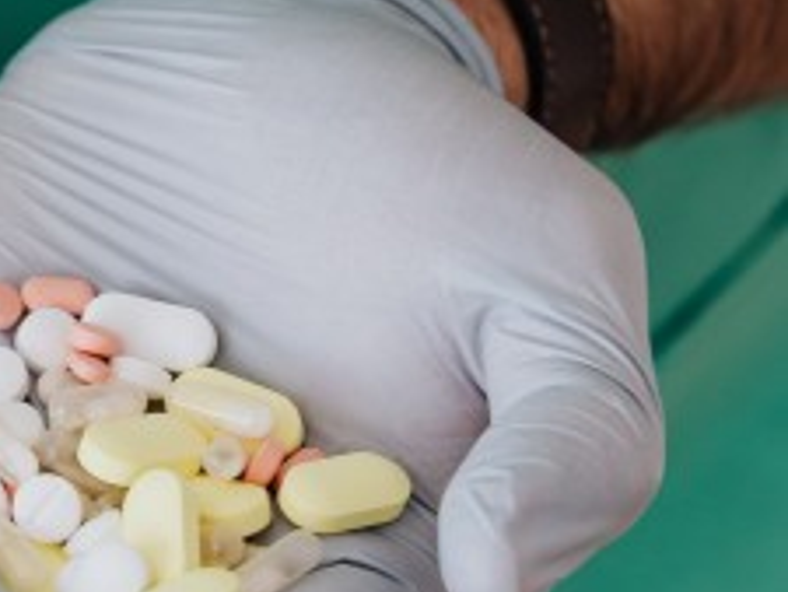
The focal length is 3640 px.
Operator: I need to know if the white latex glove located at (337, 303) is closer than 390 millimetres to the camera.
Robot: nope
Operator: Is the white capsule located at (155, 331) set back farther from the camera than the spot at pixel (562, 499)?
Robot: yep
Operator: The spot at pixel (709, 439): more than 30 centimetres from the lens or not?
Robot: yep
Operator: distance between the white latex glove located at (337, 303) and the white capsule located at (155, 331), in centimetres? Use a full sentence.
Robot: In the real scene, the white latex glove located at (337, 303) and the white capsule located at (155, 331) are separated by 3.3 centimetres, point to point.
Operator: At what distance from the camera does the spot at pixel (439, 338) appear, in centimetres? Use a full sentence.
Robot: In camera coordinates, the spot at pixel (439, 338) has a depth of 52.6 centimetres.
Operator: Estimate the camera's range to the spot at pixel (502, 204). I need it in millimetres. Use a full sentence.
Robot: In camera coordinates, the spot at pixel (502, 204) has a depth of 522 millimetres.
